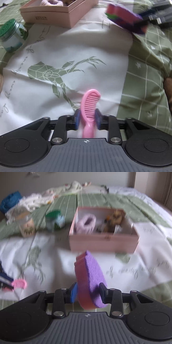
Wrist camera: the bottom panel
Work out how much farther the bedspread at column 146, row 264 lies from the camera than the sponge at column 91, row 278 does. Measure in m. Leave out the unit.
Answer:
0.122
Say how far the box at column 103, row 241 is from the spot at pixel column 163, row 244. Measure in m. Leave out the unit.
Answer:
0.232
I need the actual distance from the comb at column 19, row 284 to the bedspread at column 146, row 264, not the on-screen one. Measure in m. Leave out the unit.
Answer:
0.369
